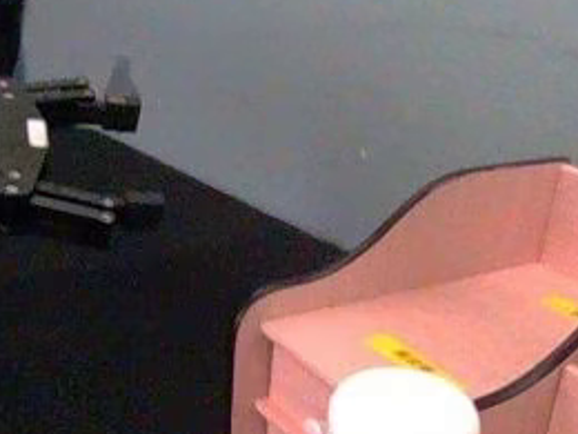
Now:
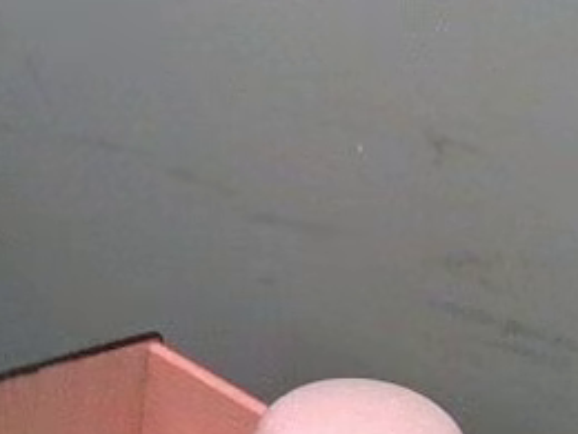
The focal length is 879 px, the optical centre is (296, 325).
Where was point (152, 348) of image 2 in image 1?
[563, 167]
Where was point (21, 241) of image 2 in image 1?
[413, 118]
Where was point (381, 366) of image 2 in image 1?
out of view
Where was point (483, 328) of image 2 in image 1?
out of view
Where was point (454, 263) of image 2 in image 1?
out of view
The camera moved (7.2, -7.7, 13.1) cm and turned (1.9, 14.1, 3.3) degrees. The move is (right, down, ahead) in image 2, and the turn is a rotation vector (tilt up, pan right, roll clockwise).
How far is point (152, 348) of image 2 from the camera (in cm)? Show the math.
Match in image 1: (563, 167)
Lens distortion: small
Corrected for the turn = (563, 167) rotated by (-1.9, -14.1, -3.3) degrees = (330, 195)
Parallax in x = 330 − 152 = 178 px
Pixels from centre = 330 − 296 = 34 px
Depth = (focal length × move right − pixels from centre × move ahead) / parallax = (879 × 7.2 − 34 × 13.1) / 178 = (6328.8 − 445.4) / 178 = 5883.4 / 178 = 33.1 cm
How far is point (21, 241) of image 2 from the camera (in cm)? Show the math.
Match in image 1: (413, 118)
Lens distortion: small
Corrected for the turn = (413, 118) rotated by (-1.9, -14.1, -3.3) degrees = (184, 149)
Parallax in x = 184 − 21 = 163 px
Pixels from centre = 184 − 296 = -112 px
Depth = (focal length × move right − pixels from centre × move ahead) / parallax = (879 × 7.2 − (-112) × 13.1) / 163 = (6328.8 − (-1467.2)) / 163 = 7796 / 163 = 47.8 cm
